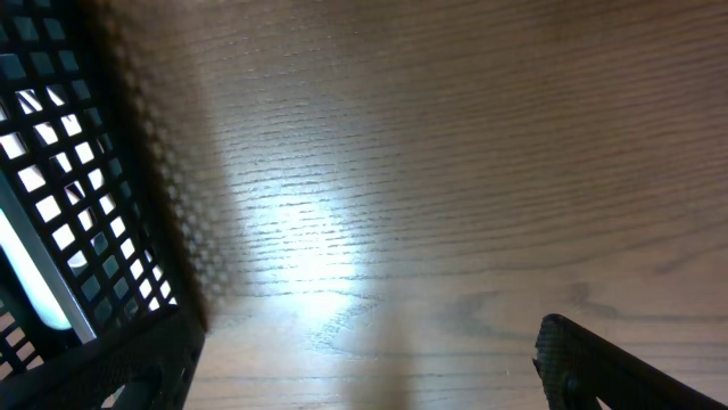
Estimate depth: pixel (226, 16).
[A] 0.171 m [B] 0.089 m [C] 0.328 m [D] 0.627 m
A
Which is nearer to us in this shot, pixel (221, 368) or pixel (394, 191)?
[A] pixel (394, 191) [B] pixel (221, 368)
A
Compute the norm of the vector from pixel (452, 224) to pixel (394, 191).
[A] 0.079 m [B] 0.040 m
B
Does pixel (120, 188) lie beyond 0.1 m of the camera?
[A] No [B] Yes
B
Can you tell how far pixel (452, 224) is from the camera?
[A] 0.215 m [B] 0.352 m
A
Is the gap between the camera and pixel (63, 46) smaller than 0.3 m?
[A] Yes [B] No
A
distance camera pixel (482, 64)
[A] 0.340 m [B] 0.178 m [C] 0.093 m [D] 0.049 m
B
